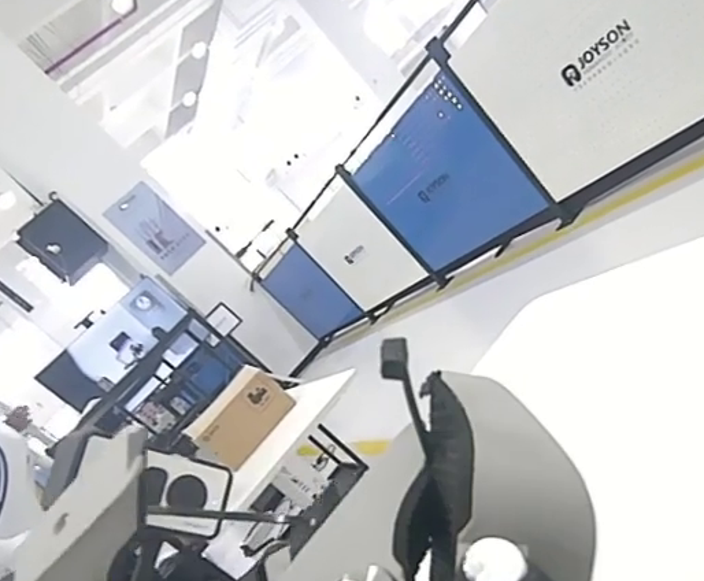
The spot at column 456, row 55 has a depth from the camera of 310 cm.
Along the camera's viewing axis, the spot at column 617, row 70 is 259 cm out.
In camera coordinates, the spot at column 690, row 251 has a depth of 55 cm.
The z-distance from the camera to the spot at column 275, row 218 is 583 cm.
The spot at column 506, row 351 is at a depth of 73 cm.
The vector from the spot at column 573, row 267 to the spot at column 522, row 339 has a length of 209 cm.
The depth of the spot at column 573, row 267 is 264 cm.
